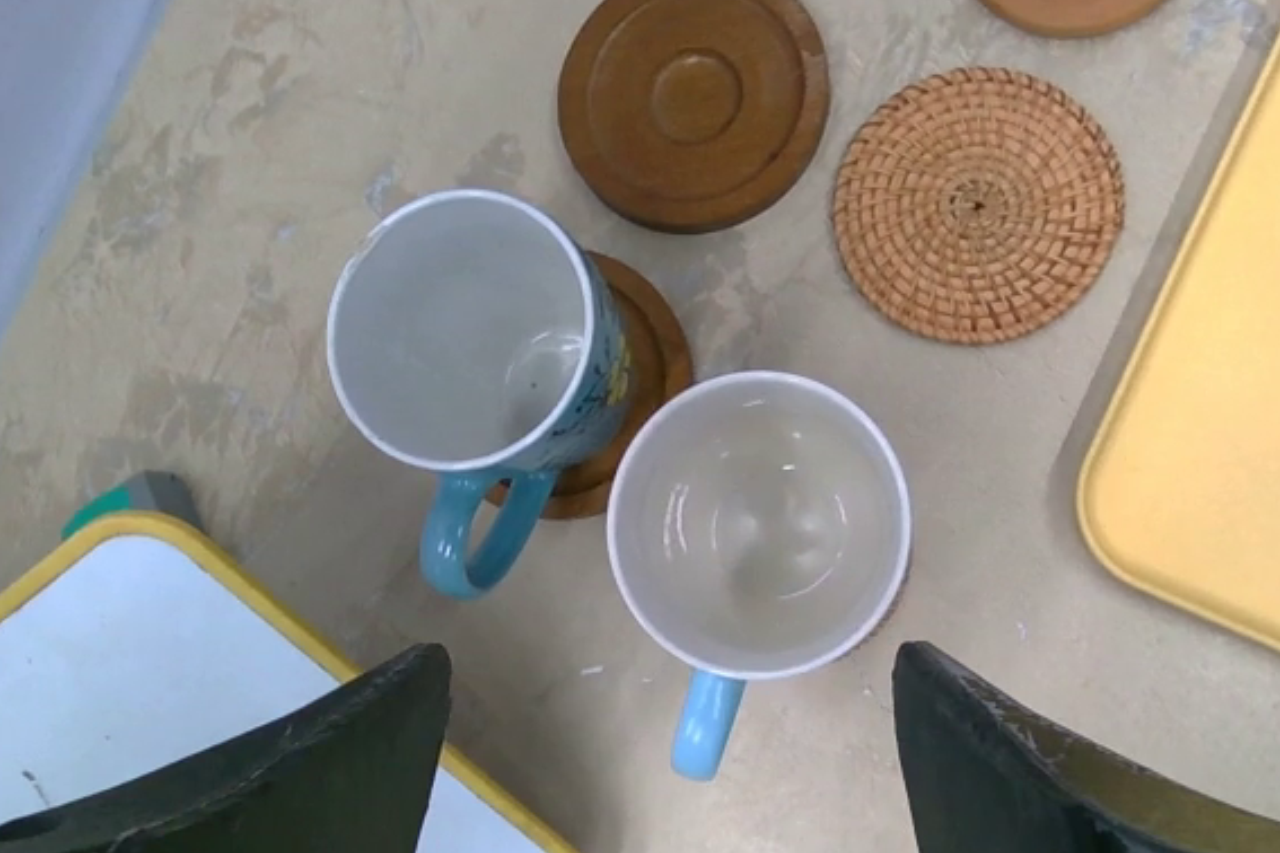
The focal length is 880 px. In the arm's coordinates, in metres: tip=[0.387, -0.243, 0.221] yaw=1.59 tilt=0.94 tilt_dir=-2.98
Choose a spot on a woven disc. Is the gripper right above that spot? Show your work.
Woven disc: at (980, 183)
Spot straight below the gripper: (762, 637)
Offset right in the image: about 0.076 m
Offset up in the image: about 0.170 m
Image right, in the arm's axes = (cos(yaw), sin(yaw)) = (cos(1.59), sin(1.59)) = (-0.019, 1.000)
Image up, in the arm's axes = (-sin(yaw), cos(yaw)) = (-1.000, -0.019)
Move = offset right * image right + offset up * image up = 0.076 * (-0.019, 1.000) + 0.170 * (-1.000, -0.019) = (-0.171, 0.073) m
Target = tip + move = (0.387, -0.243) + (-0.171, 0.073) = (0.216, -0.170) m
Distance to move = sqrt((-0.171)^2 + 0.073^2) = 0.186 m
Lined up (within 0.02 m)? 0.186 >= 0.02, so no
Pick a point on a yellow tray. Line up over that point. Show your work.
Yellow tray: at (1256, 477)
Spot straight below the gripper: (762, 637)
Offset right in the image: about 0.171 m
Offset up in the image: about 0.056 m
Image right, in the arm's axes = (cos(yaw), sin(yaw)) = (cos(1.59), sin(1.59)) = (-0.019, 1.000)
Image up, in the arm's axes = (-sin(yaw), cos(yaw)) = (-1.000, -0.019)
Move = offset right * image right + offset up * image up = 0.171 * (-0.019, 1.000) + 0.056 * (-1.000, -0.019) = (-0.059, 0.170) m
Target = tip + move = (0.387, -0.243) + (-0.059, 0.170) = (0.328, -0.073) m
Distance to move = sqrt((-0.059)^2 + 0.170^2) = 0.180 m
Lined up to begin with (within 0.02 m)? 0.180 >= 0.02, so no
